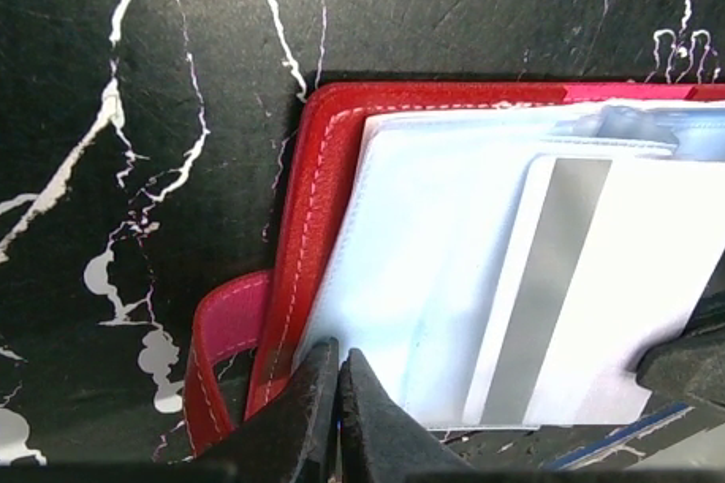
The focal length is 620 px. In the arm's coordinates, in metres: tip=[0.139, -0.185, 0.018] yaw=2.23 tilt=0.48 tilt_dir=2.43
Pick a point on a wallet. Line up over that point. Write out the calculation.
Wallet: pixel (263, 311)
Spot straight below the gripper: (326, 338)
Gap right in the picture ≈ -0.015 m
Gap up in the picture ≈ 0.021 m
Picture right, in the arm's axes = (cos(yaw), sin(yaw)) = (cos(2.23), sin(2.23)) = (-0.612, 0.790)
Picture up, in the arm's axes = (-sin(yaw), cos(yaw)) = (-0.790, -0.612)
Move = gap right · picture right + gap up · picture up = -0.015 · (-0.612, 0.790) + 0.021 · (-0.790, -0.612) = (-0.007, -0.025) m
Goal = tip + move = (0.139, -0.185) + (-0.007, -0.025) = (0.132, -0.210) m
Length of the move = √((-0.007)² + (-0.025)²) = 0.026 m
Already lined up (within 0.02 m)? 0.026 ≥ 0.02, so no
